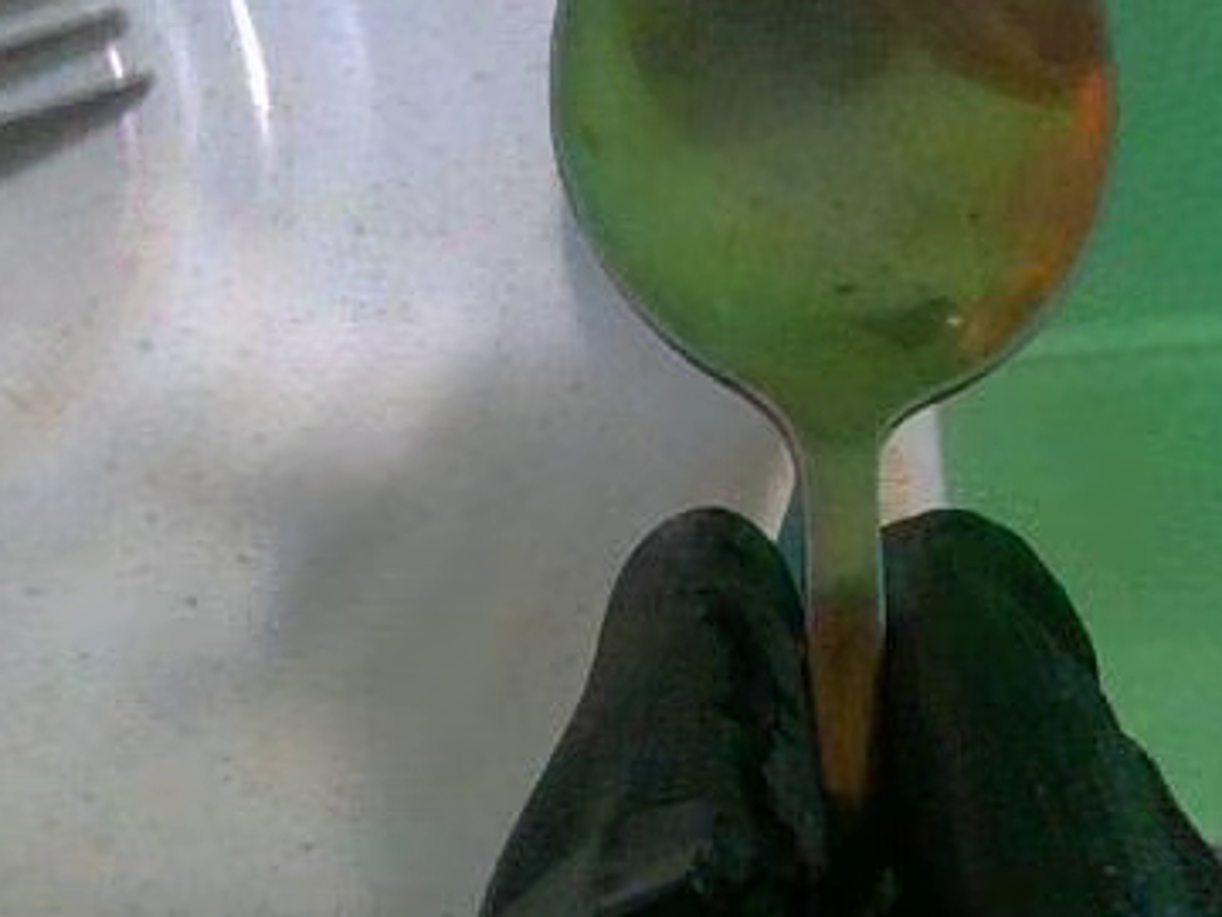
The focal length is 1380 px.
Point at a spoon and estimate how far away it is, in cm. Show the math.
Pixel: (836, 83)
Edges: (645, 315), (1111, 107)
Size in the image = √((1111 - 645)² + (315 - 107)²) = 510 px
Actual size ≈ 4.3 cm
Depth = focal length · actual size / size in the image = 1380 · 4.3 / 510 = 11.6 cm
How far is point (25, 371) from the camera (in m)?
0.133
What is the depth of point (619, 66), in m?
0.115
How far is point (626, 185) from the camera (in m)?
0.115
